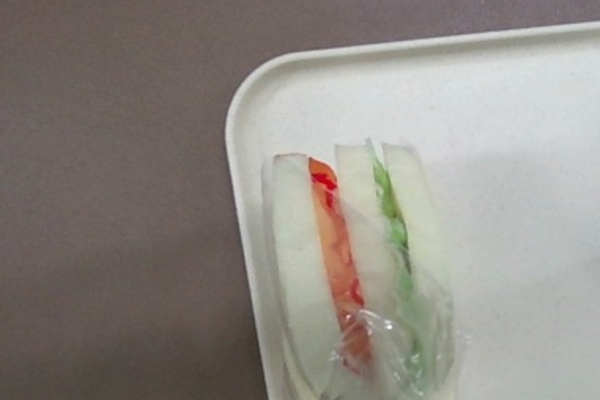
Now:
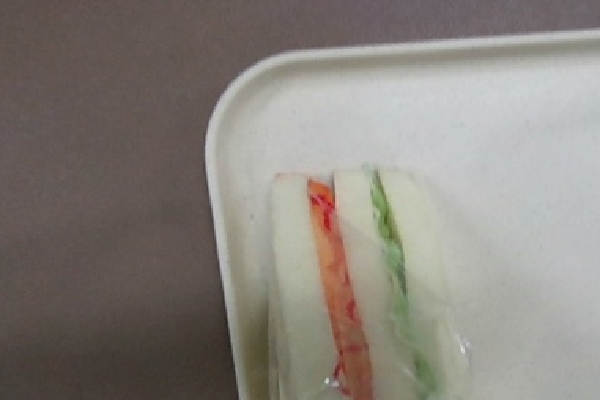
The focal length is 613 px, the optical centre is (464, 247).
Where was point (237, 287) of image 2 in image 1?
[253, 245]
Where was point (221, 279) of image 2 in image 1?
[241, 239]
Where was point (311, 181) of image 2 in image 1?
[311, 160]
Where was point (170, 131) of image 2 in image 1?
[197, 120]
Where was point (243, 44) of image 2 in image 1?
[253, 48]
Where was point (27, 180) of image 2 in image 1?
[85, 162]
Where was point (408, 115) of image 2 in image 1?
[388, 102]
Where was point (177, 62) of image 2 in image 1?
[200, 63]
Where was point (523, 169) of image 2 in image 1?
[484, 143]
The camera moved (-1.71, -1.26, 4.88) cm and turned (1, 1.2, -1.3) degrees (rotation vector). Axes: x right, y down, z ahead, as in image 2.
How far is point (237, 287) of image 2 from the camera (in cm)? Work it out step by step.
Same point in image 1: (253, 245)
Lens distortion: small
With the camera's turn undone = (253, 245) rotated by (-1, -1.2, 1.3) degrees = (239, 251)
Parallax in y = 251 - 287 = -36 px
Pixels from centre = 251 - 247 = 4 px
Depth = (focal length × move down - pixels from centre × move ahead) / parallax = (613 × (-1.26) - 4 × 4.88) / (-36) = (-772.38 - 19.52) / (-36) = -791.9 / (-36) = 22.0 cm
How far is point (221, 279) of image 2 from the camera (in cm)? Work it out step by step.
Same point in image 1: (241, 239)
Lens distortion: small
With the camera's turn undone = (241, 239) rotated by (-1, -1.2, 1.3) degrees = (227, 244)
Parallax in y = 244 - 279 = -35 px
Pixels from centre = 244 - 247 = -3 px
Depth = (focal length × move down - pixels from centre × move ahead) / parallax = (613 × (-1.26) - (-3) × 4.88) / (-35) = (-772.38 - (-14.64)) / (-35) = -757.74 / (-35) = 21.6 cm
